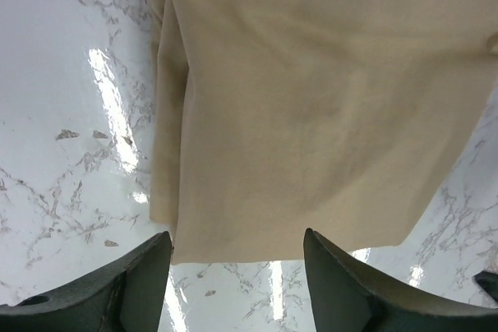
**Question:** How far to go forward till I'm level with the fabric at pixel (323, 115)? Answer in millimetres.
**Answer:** 92 millimetres

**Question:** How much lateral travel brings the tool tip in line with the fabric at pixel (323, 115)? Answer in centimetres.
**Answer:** 5.6 centimetres right

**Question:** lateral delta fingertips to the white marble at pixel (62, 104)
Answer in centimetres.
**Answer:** 10.7 centimetres left

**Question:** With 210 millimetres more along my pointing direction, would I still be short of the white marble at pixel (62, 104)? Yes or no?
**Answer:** no

